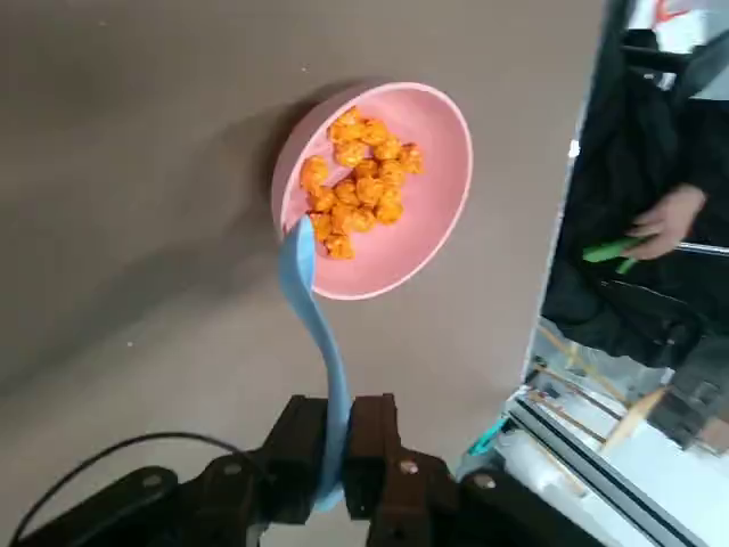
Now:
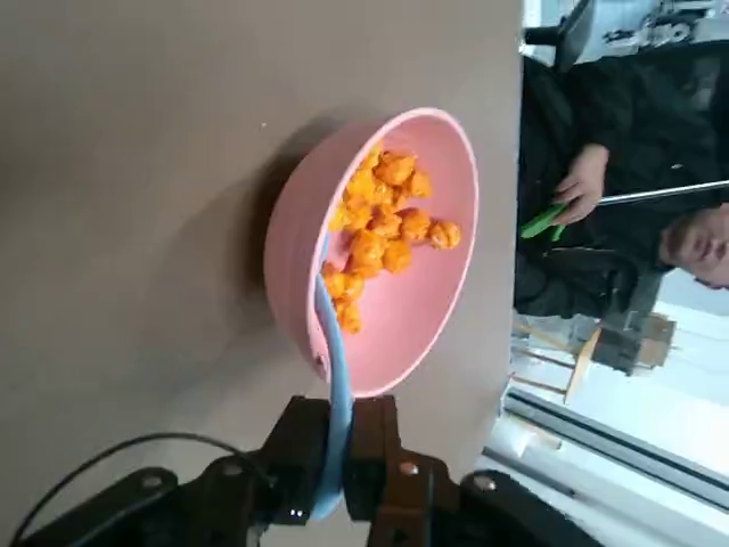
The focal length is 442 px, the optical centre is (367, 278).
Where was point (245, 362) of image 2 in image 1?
[249, 250]
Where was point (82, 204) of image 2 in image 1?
[156, 92]
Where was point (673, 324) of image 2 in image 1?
out of view
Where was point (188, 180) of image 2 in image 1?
[233, 96]
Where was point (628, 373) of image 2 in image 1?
[683, 447]
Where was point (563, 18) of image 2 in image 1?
[696, 47]
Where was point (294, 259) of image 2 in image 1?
[285, 168]
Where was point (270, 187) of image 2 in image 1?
[298, 120]
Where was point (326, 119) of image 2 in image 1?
[359, 79]
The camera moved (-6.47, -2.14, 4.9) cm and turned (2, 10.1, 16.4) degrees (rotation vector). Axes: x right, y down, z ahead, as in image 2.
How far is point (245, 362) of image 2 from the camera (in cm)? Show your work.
Match in image 1: (249, 250)
Lens distortion: small
With the camera's turn undone = (249, 250) rotated by (-2, -10.1, -16.4) degrees = (160, 312)
Shift in x = 160 - 245 = -85 px
Pixels from centre = 160 - 367 = -207 px
Depth = (focal length * move right - pixels from centre * move ahead) / shift = (442 * (-6.47) - (-207) * 4.9) / (-85) = (-2859.74 - (-1014.3)) / (-85) = -1845.44 / (-85) = 21.7 cm
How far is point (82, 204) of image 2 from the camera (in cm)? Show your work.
Match in image 1: (156, 92)
Lens distortion: small
With the camera's turn undone = (156, 92) rotated by (-2, -10.1, -16.4) degrees = (6, 174)
Shift in x = 6 - 82 = -76 px
Pixels from centre = 6 - 367 = -361 px
Depth = (focal length * move right - pixels from centre * move ahead) / shift = (442 * (-6.47) - (-361) * 4.9) / (-76) = (-2859.74 - (-1768.9)) / (-76) = -1090.84 / (-76) = 14.4 cm
